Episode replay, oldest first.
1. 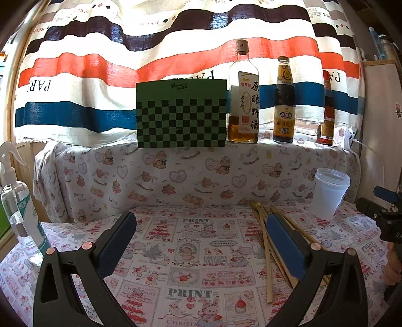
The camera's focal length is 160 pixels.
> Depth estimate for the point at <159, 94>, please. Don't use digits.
twenty-five centimetres
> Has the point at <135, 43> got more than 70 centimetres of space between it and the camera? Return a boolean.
false
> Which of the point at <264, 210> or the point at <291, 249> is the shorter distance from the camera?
the point at <291, 249>
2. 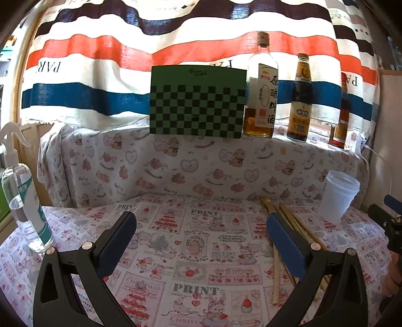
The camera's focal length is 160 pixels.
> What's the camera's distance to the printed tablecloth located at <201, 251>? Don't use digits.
twenty centimetres
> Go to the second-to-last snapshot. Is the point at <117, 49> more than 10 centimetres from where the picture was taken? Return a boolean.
true
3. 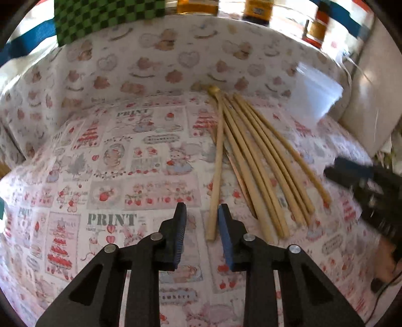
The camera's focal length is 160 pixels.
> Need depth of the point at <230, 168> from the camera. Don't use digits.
sixteen centimetres
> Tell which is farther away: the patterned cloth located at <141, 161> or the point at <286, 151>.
the point at <286, 151>
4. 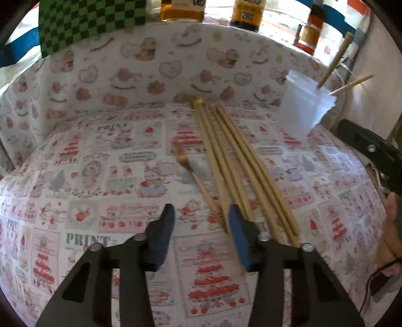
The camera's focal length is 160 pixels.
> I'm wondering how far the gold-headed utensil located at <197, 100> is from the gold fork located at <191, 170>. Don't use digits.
fourteen centimetres
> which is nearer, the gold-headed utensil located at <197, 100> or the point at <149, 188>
the point at <149, 188>
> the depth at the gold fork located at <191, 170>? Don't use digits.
sixteen centimetres
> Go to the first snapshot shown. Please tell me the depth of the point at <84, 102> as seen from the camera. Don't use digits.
twenty-eight centimetres
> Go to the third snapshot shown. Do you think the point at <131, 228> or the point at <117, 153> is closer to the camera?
the point at <131, 228>
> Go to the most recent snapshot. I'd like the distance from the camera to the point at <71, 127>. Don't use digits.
nineteen centimetres
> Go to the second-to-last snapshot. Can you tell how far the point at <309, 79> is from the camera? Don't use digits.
seventeen centimetres
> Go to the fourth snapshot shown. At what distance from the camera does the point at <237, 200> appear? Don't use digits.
fourteen centimetres
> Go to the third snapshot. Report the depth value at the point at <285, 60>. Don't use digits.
twenty-two centimetres
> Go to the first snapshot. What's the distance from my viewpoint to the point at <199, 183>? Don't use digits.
thirty-three centimetres
